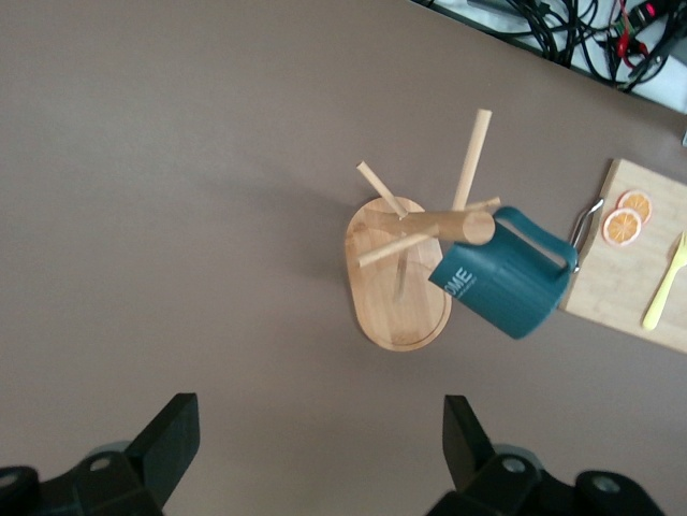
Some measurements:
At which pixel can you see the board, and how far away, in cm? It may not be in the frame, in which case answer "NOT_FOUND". (623, 286), 62.9 cm
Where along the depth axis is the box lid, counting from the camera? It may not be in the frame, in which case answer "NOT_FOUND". NOT_FOUND
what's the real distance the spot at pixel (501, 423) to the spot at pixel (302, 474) 31.4 cm.
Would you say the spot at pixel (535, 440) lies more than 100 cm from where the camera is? No.
